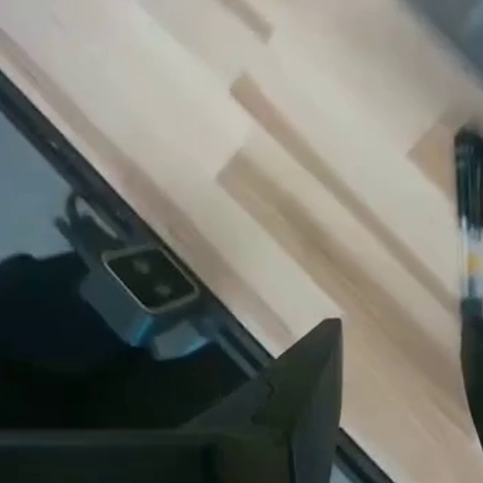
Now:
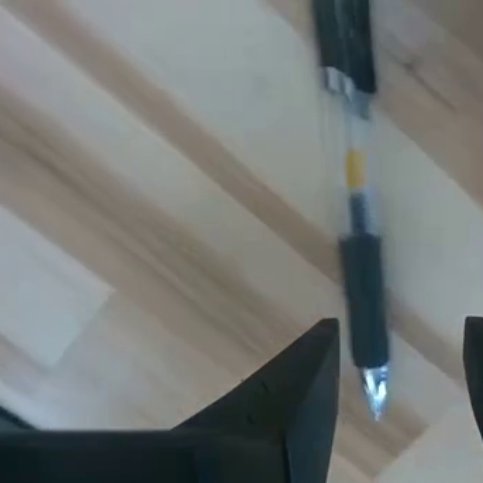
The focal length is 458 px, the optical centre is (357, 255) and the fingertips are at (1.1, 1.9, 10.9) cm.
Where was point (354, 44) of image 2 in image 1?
[475, 205]
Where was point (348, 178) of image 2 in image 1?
[468, 268]
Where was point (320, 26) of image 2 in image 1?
[459, 196]
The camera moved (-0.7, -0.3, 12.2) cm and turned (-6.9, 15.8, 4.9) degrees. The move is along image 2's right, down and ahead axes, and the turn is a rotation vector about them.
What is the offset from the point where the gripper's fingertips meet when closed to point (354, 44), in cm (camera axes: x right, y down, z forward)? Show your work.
Match in image 1: (475, 205)
Lens distortion: small
Corrected for the turn = (475, 205) rotated by (6.9, -15.8, -4.9) degrees = (340, 146)
Shift in y = 146 − 44 = 102 px
Pixels from centre = 146 − 255 = -109 px
Depth = (focal length × move down − pixels from centre × move ahead) / shift = (458 × (-0.3) − (-109) × 12.2) / 102 = (-137.4 − (-1329.8)) / 102 = 1192.4 / 102 = 11.7 cm
Right of the camera = (x − centre x) × depth / focal length = (354 − 357) × 11.7 / 458 = -0.1 cm
Down from the camera = (y − centre y) × depth / focal length = (44 − 255) × 11.7 / 458 = -5.4 cm
From the fingertips = (right, down, depth) − fingertips = (-0.1, -5.4, 11.7) − (1.1, 1.9, 10.9) = (-1.2, -7.3, 0.8) cm
Would the fingertips close on that exact spot? no
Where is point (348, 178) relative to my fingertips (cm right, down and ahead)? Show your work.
Match in image 1: (468, 268)
Lens distortion: small, but the shift is too small to rely on once the turn is undone
Depth by eye ≈ 12.3 cm
Right of the camera = (x − centre x) × depth / focal length = (348 − 357) × 12.3 / 458 = -0.2 cm
Down from the camera = (y − centre y) × depth / focal length = (178 − 255) × 12.3 / 458 = -2.1 cm
From the fingertips = (right, down, depth) − fingertips = (-0.2, -2.1, 12.3) − (1.1, 1.9, 10.9) = (-1.3, -4.0, 1.4) cm
Would the fingertips close on that exact spot? no
